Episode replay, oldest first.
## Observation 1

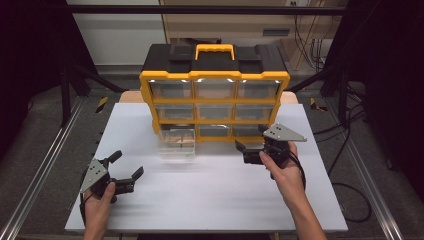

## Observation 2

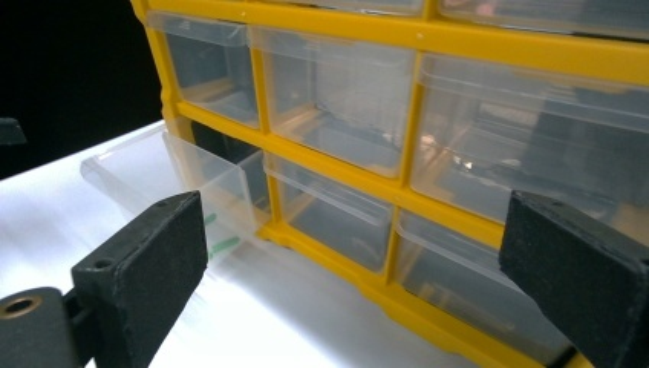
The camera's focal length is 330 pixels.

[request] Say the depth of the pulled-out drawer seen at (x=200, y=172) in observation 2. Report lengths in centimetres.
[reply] 32.0
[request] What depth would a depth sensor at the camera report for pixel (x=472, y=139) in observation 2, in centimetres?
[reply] 17.0
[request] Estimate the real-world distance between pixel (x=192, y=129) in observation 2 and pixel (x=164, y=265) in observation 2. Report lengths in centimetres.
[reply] 30.5
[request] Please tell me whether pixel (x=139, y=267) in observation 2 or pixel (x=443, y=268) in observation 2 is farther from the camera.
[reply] pixel (x=443, y=268) in observation 2
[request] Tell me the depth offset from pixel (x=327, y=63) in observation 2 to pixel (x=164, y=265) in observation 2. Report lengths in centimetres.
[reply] -12.0
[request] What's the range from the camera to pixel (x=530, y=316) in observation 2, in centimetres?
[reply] 20.2
